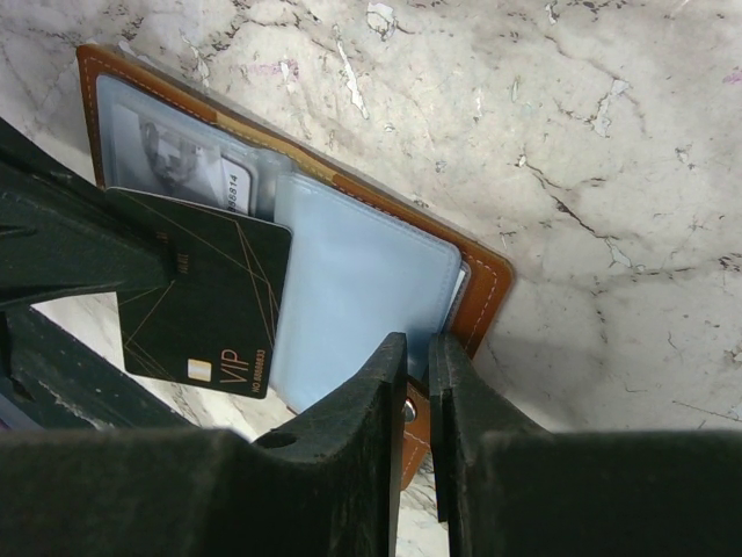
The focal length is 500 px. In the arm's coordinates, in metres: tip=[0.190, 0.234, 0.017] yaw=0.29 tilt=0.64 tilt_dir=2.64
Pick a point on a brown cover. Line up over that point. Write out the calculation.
Brown cover: pixel (101, 58)
Where the gripper would land: (433, 331)
Offset right in the image ≈ -0.117 m
Offset up in the image ≈ 0.078 m
Image right, in the arm's axes = (cos(yaw), sin(yaw)) = (cos(0.29), sin(0.29)) = (0.958, 0.286)
Image up, in the arm's axes = (-sin(yaw), cos(yaw)) = (-0.286, 0.958)
Move = offset right × image right + offset up × image up = -0.117 × (0.958, 0.286) + 0.078 × (-0.286, 0.958) = (-0.134, 0.041) m
New position = tip + move = (0.190, 0.234) + (-0.134, 0.041) = (0.056, 0.275) m
Length of the move = √((-0.134)² + 0.041²) = 0.140 m
Lined up before moving (within 0.02 m)? 0.140 ≥ 0.02, so no
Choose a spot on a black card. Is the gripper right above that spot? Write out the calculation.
Black card: pixel (199, 324)
Where the gripper would land: (433, 331)
Offset right in the image ≈ -0.083 m
Offset up in the image ≈ -0.009 m
Image right, in the arm's axes = (cos(yaw), sin(yaw)) = (cos(0.29), sin(0.29)) = (0.958, 0.286)
Image up, in the arm's axes = (-sin(yaw), cos(yaw)) = (-0.286, 0.958)
Move = offset right × image right + offset up × image up = -0.083 × (0.958, 0.286) + (-0.009) × (-0.286, 0.958) = (-0.077, -0.032) m
New position = tip + move = (0.190, 0.234) + (-0.077, -0.032) = (0.113, 0.202) m
Length of the move = √((-0.077)² + (-0.032)²) = 0.083 m
Lined up (within 0.02 m)? 0.083 ≥ 0.02, so no
